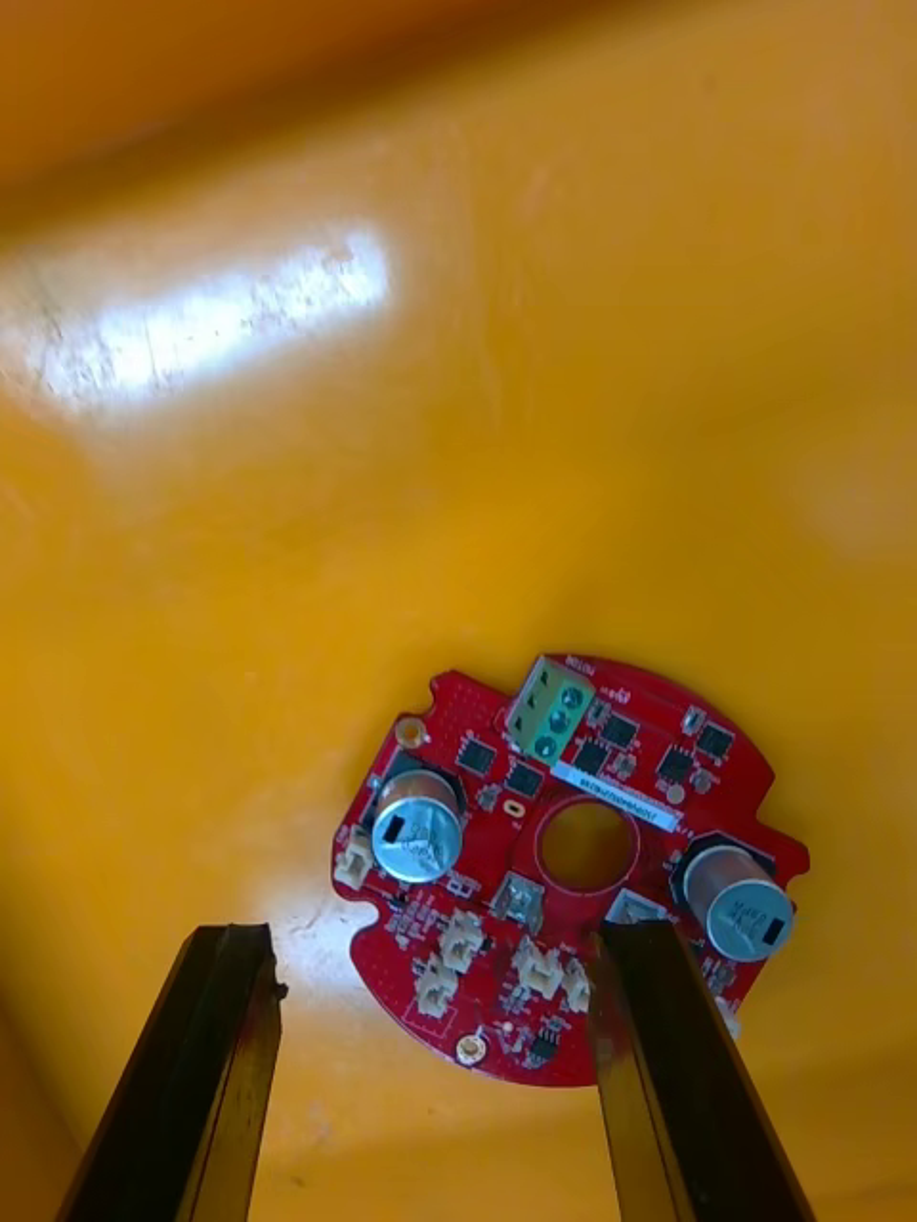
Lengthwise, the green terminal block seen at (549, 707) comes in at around 1.8 centimeters.
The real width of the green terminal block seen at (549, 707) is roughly 1.2 centimeters.
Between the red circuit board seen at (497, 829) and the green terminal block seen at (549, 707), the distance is 2.7 centimeters.
